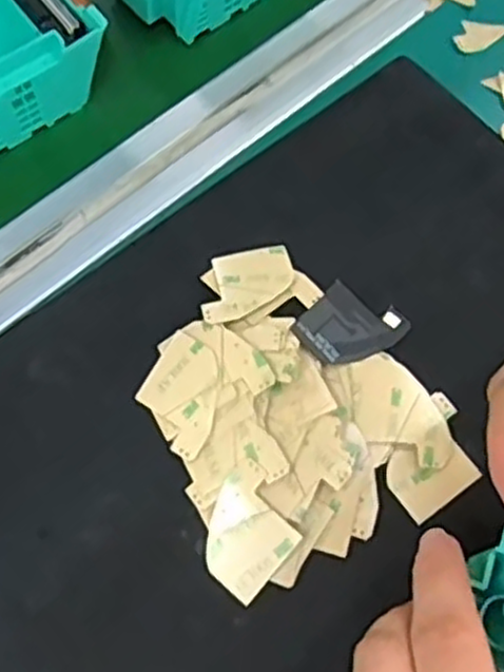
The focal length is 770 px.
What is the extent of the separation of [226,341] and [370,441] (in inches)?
2.45

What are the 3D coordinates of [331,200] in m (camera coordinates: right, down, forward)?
(0.032, -0.055, 0.312)

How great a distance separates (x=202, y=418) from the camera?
0.892ft

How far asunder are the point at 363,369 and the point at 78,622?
13.2cm

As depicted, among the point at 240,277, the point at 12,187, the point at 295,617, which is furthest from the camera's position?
the point at 12,187

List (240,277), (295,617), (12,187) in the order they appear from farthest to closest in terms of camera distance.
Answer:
(12,187)
(240,277)
(295,617)

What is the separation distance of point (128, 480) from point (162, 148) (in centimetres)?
14.8

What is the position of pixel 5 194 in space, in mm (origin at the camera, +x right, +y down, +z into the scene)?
(-109, -62, 335)

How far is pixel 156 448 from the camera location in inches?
10.73

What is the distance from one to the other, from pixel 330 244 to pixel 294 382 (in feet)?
0.20

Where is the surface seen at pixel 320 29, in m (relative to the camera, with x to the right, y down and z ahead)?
(0.032, -0.143, 0.355)

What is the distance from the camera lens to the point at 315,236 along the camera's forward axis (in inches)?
12.02

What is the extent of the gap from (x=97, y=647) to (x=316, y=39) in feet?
0.89

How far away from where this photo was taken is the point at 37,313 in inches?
11.38

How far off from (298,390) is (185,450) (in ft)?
0.15

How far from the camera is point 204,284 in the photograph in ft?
0.97

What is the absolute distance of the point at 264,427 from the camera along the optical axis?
269 millimetres

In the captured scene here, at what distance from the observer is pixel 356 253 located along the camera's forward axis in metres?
0.30

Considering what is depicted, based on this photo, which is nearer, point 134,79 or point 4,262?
point 4,262

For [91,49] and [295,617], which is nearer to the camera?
[295,617]

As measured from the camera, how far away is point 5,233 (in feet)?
1.03

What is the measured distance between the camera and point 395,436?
0.910 feet

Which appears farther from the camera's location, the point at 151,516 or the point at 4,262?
the point at 4,262
